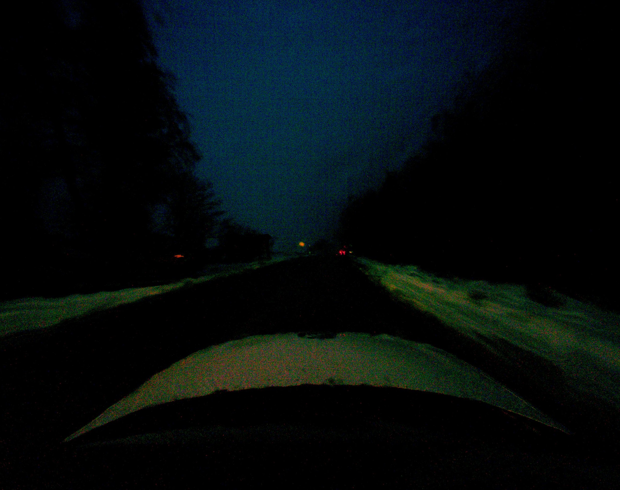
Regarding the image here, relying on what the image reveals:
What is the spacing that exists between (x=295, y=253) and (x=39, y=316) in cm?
4009

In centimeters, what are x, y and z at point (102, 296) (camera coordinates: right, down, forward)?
(-647, 158, 708)

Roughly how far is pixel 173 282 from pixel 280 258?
17251mm

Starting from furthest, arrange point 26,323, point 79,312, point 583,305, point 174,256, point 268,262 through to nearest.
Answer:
point 268,262 → point 174,256 → point 79,312 → point 26,323 → point 583,305

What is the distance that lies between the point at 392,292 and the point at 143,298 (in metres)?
7.14

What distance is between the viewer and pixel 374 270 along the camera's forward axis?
39.7ft

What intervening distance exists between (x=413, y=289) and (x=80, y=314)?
831cm

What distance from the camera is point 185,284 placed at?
8914mm

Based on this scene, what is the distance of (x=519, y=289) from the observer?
5.56 meters

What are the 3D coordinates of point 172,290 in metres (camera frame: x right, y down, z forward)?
(-4.89, 1.57, 7.97)

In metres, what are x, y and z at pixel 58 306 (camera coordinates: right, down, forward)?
(-6.61, 1.59, 6.00)

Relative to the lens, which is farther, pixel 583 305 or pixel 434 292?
pixel 434 292

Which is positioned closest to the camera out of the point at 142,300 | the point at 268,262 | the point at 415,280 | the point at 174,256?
the point at 142,300

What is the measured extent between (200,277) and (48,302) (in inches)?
197

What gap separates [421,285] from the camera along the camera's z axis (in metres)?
7.67

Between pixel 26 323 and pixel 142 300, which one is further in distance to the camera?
pixel 142 300

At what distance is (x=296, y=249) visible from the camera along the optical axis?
45.0 metres

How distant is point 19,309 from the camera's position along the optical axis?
5.85 metres

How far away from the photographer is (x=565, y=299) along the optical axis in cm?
465

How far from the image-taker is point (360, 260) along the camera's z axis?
67.0 feet

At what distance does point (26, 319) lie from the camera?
188 inches

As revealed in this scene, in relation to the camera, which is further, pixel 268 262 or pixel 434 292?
pixel 268 262

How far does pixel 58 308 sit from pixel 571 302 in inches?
444
